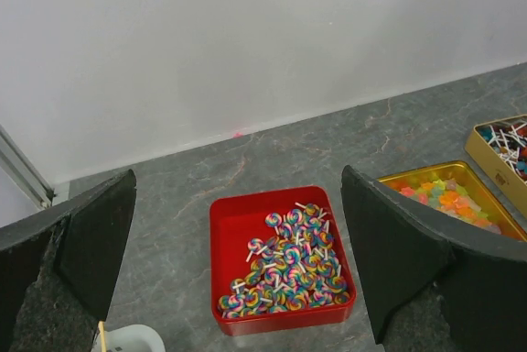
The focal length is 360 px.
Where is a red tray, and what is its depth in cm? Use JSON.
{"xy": [237, 218], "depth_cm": 59.8}
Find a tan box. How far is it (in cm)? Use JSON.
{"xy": [497, 169], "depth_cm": 57.8}
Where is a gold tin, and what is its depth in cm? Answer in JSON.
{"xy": [458, 170], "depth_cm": 57.8}
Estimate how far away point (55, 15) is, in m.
0.517
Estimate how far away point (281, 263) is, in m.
0.510
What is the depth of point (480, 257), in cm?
6.3
